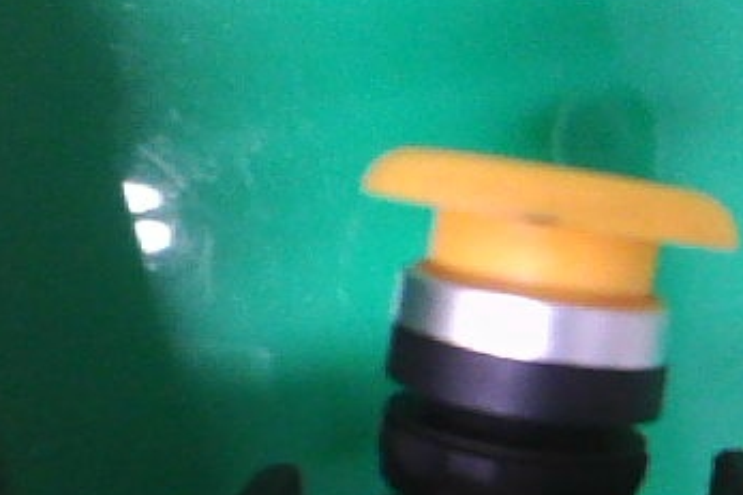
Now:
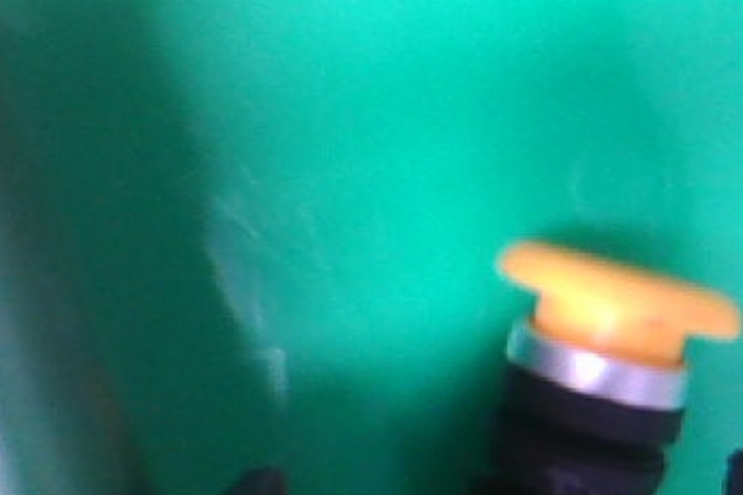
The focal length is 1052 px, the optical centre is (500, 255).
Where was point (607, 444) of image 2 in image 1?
moved
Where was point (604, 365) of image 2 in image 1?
moved
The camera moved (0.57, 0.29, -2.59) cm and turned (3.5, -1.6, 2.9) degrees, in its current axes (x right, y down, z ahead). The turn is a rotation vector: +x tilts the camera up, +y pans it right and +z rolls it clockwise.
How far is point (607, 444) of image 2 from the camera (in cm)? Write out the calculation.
In image 1: it moved, so can't triangulate
Estimated depth ≈ 12.5 cm
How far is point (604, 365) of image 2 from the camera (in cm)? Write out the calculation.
In image 1: it moved, so can't triangulate
Estimated depth ≈ 12.5 cm
